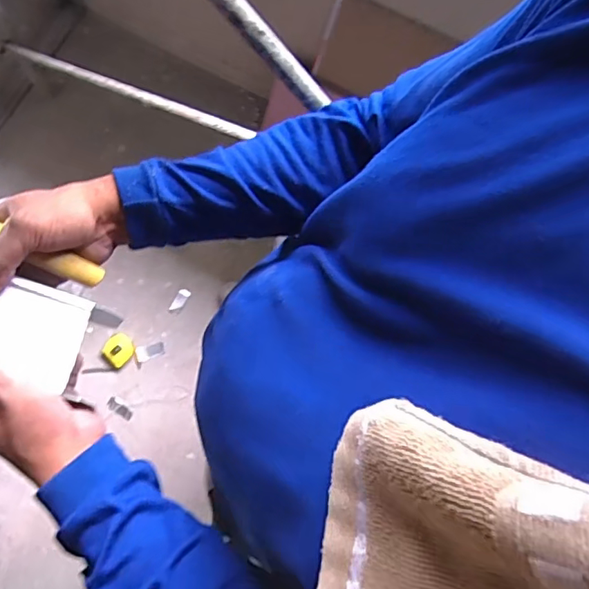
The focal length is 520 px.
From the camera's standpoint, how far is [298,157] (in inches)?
15.91

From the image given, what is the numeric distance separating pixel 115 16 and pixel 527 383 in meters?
1.38

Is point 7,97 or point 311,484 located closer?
point 311,484

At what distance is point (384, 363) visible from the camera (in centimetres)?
26.0

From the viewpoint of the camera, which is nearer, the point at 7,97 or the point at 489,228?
the point at 489,228

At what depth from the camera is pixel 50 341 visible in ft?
1.27

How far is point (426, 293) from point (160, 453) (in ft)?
3.91

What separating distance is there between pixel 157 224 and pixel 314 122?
0.500ft

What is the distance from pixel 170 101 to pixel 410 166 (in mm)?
593

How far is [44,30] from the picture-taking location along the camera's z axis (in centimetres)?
131.2

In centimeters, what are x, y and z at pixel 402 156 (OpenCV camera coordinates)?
(5.6, -7.3, 27.5)

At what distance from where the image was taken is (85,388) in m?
1.26

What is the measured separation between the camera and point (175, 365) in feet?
4.37

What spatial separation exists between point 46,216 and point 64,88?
1.09 m

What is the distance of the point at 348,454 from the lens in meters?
0.22

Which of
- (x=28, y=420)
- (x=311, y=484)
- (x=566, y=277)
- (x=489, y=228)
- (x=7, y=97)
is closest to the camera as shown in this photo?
(x=566, y=277)

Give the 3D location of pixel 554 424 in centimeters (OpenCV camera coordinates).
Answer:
(8.0, 3.9, 18.7)

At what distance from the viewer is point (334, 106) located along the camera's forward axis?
0.41 metres

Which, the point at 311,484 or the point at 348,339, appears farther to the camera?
the point at 348,339

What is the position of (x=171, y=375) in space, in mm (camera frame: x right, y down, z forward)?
(-314, 198, 1326)

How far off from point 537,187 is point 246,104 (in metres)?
1.32

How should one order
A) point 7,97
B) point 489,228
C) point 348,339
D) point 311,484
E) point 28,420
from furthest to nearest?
point 7,97, point 28,420, point 348,339, point 311,484, point 489,228

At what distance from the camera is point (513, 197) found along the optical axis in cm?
22.0
